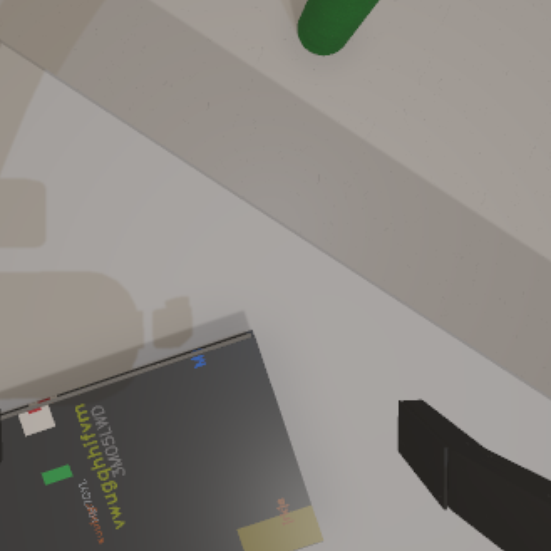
Give me the depth of the book seen at x=144, y=486.

Looks like 0.391 m.

depth from camera for the spot at x=297, y=211

Maybe 1.058 m.

Checking: how far is the spot at x=540, y=22 from my camera right now?

Maybe 1.078 m.

Which is further off, the spot at x=411, y=493 or the spot at x=129, y=9?

The spot at x=129, y=9, it's more distant.

Roughly how far is the book seen at x=144, y=486 from the spot at x=540, y=22 in the actual scene?

The distance is about 1.029 m.

